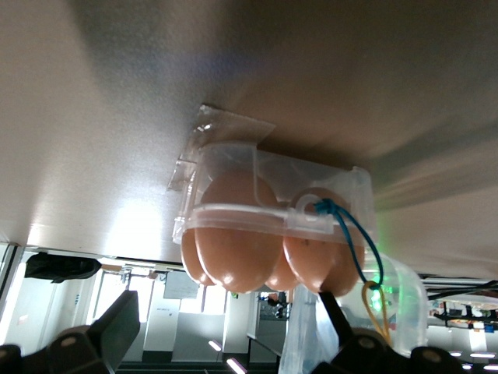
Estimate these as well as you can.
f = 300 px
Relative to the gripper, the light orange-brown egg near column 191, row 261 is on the left.
